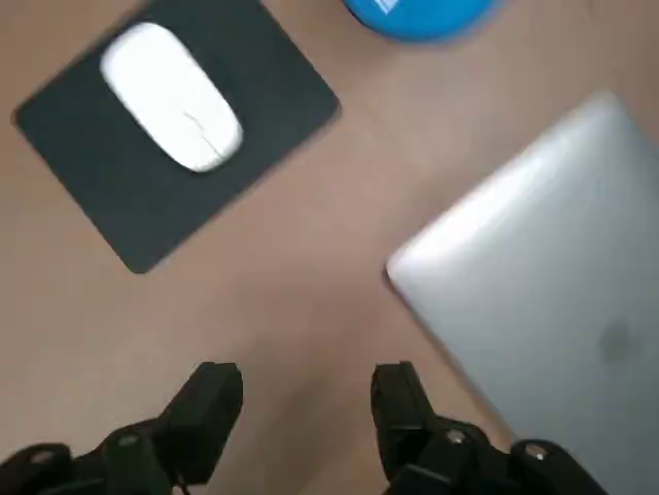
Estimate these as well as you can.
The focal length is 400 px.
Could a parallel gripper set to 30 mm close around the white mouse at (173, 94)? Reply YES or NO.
NO
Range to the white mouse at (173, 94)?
It's roughly 28.3 cm from the lens.
